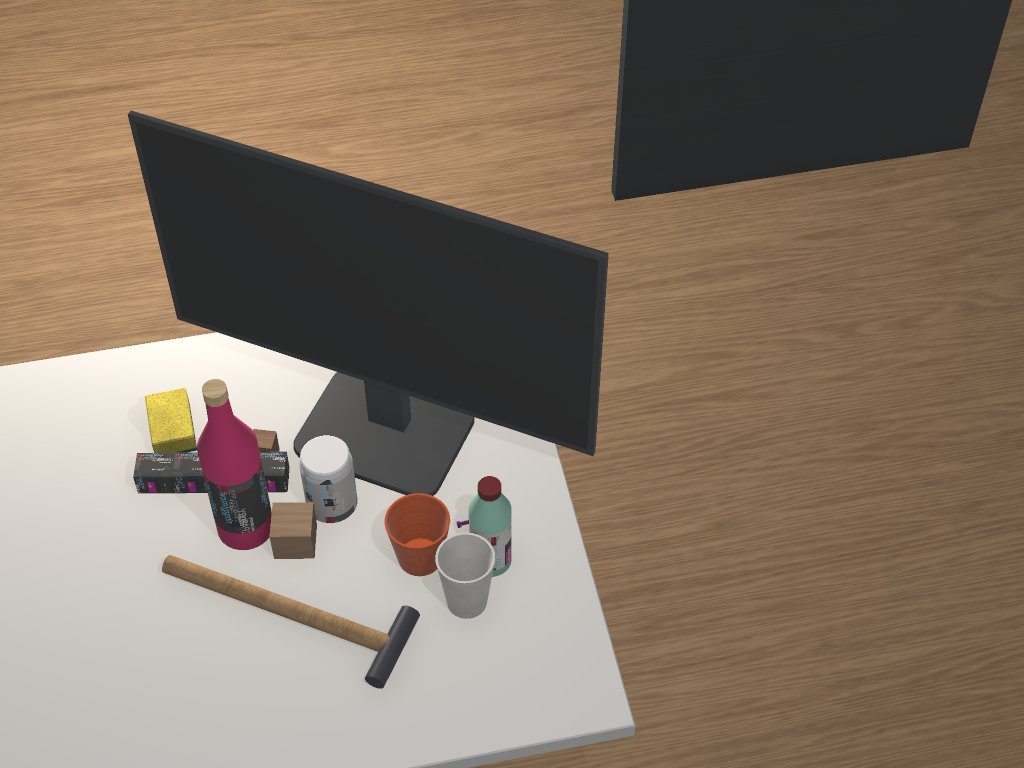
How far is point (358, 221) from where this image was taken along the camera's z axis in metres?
1.998

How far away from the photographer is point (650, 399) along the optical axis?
10.382 feet

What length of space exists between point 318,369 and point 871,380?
124.7 cm

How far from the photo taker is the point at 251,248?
2.125 metres

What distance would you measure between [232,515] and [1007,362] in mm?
1712

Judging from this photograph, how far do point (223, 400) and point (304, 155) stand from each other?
5.422 ft

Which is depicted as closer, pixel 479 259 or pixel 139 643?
pixel 479 259

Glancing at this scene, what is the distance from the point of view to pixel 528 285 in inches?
77.27

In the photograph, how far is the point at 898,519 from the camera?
2995mm

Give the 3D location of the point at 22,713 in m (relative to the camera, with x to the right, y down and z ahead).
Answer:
(-0.610, 0.410, 2.070)

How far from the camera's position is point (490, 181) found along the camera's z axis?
11.572 feet

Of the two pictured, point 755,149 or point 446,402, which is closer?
point 446,402

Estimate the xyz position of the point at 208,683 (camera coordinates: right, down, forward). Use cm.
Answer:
(-38.3, 37.8, 209.6)

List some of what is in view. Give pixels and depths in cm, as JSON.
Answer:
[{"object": "hammer", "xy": [307, 615], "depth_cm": 212.9}, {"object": "monitor", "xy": [380, 301], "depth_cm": 210.1}]

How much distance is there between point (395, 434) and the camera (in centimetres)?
232.5

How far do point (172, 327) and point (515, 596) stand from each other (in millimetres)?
1348

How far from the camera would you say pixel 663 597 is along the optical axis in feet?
9.495

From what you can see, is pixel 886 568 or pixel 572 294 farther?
pixel 886 568
